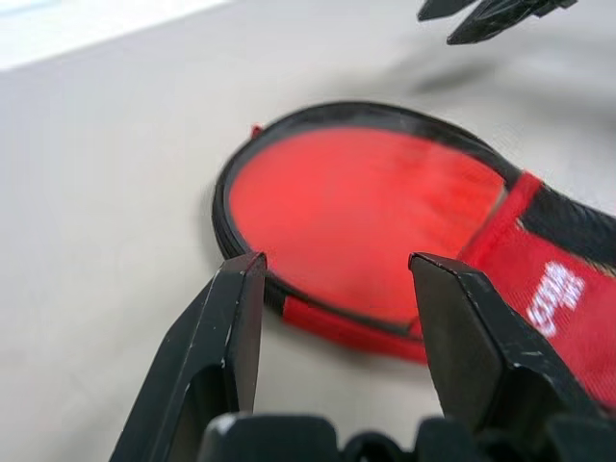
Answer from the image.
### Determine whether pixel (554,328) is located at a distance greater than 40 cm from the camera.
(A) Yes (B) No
B

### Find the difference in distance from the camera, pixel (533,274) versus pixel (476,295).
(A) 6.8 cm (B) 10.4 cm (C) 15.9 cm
B

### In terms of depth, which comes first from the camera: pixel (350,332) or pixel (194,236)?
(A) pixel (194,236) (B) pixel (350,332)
B

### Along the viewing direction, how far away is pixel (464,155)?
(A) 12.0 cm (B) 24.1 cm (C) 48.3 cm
B

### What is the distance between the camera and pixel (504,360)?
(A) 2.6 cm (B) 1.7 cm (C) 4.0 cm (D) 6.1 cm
D

